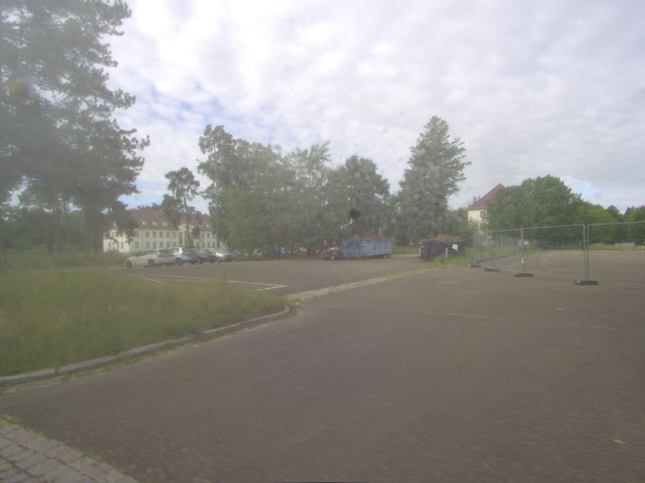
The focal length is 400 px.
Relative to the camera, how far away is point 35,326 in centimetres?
580

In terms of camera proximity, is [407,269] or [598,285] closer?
[598,285]

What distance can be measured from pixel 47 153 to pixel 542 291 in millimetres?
26550

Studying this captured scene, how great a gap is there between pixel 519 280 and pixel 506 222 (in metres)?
59.8

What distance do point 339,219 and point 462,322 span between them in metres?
26.4

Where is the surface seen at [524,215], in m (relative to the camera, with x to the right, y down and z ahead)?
(35.98, -4.45, 70.57)

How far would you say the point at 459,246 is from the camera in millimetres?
34494

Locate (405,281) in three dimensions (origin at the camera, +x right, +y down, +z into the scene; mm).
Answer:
(3341, 1559, 15896)

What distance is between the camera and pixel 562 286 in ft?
43.7

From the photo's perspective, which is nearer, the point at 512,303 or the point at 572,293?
the point at 512,303

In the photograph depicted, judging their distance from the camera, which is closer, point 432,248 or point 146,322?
point 146,322

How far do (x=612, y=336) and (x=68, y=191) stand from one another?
26655 millimetres

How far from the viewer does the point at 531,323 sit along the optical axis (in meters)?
7.55

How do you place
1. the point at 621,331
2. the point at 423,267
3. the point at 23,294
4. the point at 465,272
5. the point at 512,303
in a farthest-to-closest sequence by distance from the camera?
the point at 423,267 → the point at 465,272 → the point at 512,303 → the point at 23,294 → the point at 621,331

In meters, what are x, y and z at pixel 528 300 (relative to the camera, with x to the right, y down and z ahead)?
(5.44, 1.49, 10.44)

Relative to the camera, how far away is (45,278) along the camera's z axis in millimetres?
8383

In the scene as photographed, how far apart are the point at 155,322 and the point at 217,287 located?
2.89 m

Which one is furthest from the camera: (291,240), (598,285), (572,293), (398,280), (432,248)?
(291,240)

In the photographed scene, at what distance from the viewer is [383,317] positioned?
8213 mm

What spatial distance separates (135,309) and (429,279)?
39.6 feet

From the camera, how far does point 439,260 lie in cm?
2811

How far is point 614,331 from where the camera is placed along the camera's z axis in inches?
267

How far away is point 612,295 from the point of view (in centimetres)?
1092
